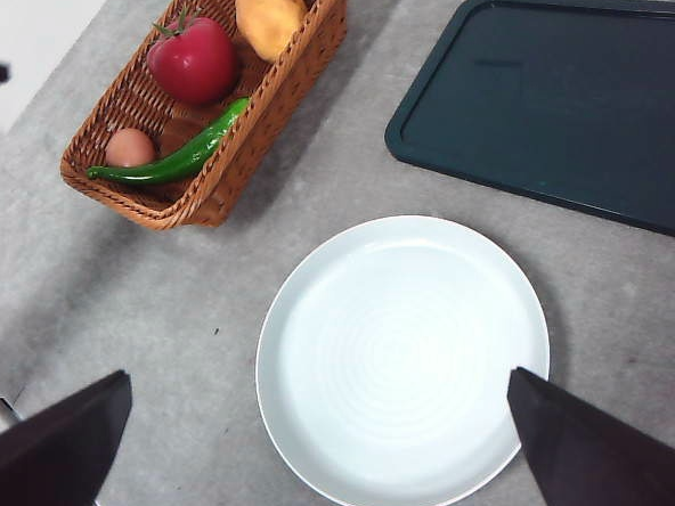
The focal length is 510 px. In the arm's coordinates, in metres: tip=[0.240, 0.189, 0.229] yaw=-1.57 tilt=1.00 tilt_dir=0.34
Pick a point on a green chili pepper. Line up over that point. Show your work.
Green chili pepper: pixel (179, 160)
Going straight down, the gripper lands at: (486, 487)
Error right in the image ≈ -0.212 m
Error up in the image ≈ 0.272 m
Image right, in the arm's axes = (cos(yaw), sin(yaw)) = (cos(-1.57), sin(-1.57)) = (0.001, -1.000)
Image up, in the arm's axes = (-sin(yaw), cos(yaw)) = (1.000, 0.001)
Move = error right × image right + error up × image up = -0.212 × (0.001, -1.000) + 0.272 × (1.000, 0.001) = (0.272, 0.212) m
New position = tip + move = (0.240, 0.189) + (0.272, 0.212) = (0.512, 0.401) m
Distance to move = √(0.272² + 0.212²) = 0.345 m
Lined up before moving (within 0.02 m)? 0.345 ≥ 0.02, so no
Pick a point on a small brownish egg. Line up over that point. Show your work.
Small brownish egg: pixel (129, 147)
Going straight down, the gripper lands at: (486, 487)
Error right in the image ≈ -0.264 m
Error up in the image ≈ 0.298 m
Image right, in the arm's axes = (cos(yaw), sin(yaw)) = (cos(-1.57), sin(-1.57)) = (0.001, -1.000)
Image up, in the arm's axes = (-sin(yaw), cos(yaw)) = (1.000, 0.001)
Move = error right × image right + error up × image up = -0.264 × (0.001, -1.000) + 0.298 × (1.000, 0.001) = (0.298, 0.264) m
New position = tip + move = (0.240, 0.189) + (0.298, 0.264) = (0.538, 0.453) m
Distance to move = √(0.298² + 0.264²) = 0.398 m
Lined up before moving (within 0.02 m)? 0.398 ≥ 0.02, so no
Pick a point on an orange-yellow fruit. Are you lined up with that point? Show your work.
Orange-yellow fruit: pixel (270, 17)
Going straight down, the gripper lands at: (486, 487)
Error right in the image ≈ -0.105 m
Error up in the image ≈ 0.362 m
Image right, in the arm's axes = (cos(yaw), sin(yaw)) = (cos(-1.57), sin(-1.57)) = (0.001, -1.000)
Image up, in the arm's axes = (-sin(yaw), cos(yaw)) = (1.000, 0.001)
Move = error right × image right + error up × image up = -0.105 × (0.001, -1.000) + 0.362 × (1.000, 0.001) = (0.362, 0.105) m
New position = tip + move = (0.240, 0.189) + (0.362, 0.105) = (0.602, 0.294) m
Distance to move = √(0.362² + 0.105²) = 0.377 m
Lined up (within 0.02 m)? 0.377 ≥ 0.02, so no
